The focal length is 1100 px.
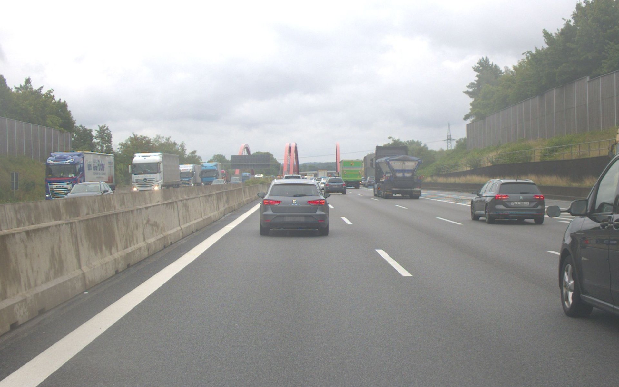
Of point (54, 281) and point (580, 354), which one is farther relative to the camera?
point (54, 281)

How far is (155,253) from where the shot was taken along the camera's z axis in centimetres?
1997

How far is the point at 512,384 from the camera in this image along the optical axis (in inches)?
319

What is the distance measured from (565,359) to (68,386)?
4.12 meters

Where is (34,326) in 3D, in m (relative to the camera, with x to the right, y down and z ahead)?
(-2.75, 1.37, 11.13)

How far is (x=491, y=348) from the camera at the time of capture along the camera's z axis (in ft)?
32.4

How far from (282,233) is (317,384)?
2011cm

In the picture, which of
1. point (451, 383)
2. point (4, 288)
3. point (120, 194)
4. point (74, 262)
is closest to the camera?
point (451, 383)

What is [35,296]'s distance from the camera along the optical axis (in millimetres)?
11214

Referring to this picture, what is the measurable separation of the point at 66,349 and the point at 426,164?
6459cm

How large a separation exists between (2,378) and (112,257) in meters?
7.85

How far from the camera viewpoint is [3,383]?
8.10 meters

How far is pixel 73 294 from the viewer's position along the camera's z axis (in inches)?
510

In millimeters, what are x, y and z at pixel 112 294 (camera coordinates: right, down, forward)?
(-2442, 1301, 13803)

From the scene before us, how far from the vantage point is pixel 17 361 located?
8.94 metres

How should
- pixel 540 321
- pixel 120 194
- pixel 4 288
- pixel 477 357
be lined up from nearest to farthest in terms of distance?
pixel 477 357, pixel 4 288, pixel 540 321, pixel 120 194

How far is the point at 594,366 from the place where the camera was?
8994 mm

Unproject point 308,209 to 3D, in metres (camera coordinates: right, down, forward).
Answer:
(0.02, 0.45, 25.32)

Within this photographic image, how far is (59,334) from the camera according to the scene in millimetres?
10517

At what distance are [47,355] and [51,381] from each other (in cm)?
101

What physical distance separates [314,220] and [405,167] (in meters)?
48.8

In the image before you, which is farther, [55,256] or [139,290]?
[139,290]

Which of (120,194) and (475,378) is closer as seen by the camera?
(475,378)
